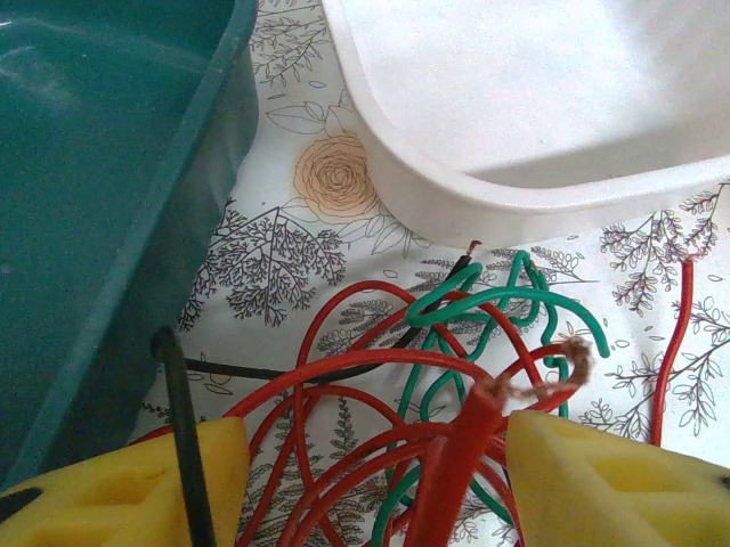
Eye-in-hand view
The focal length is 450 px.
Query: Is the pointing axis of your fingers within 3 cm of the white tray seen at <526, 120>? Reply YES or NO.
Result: NO
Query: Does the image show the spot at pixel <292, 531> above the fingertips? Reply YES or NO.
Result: NO
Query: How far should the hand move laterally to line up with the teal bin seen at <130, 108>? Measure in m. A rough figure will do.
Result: left 0.10
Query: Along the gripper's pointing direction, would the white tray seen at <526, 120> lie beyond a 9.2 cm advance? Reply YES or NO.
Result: YES
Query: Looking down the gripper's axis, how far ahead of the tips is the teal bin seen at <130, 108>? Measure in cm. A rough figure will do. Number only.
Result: 13
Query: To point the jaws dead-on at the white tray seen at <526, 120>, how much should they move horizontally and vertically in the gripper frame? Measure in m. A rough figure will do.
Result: right 0.07; up 0.05
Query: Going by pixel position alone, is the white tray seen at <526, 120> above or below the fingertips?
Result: above
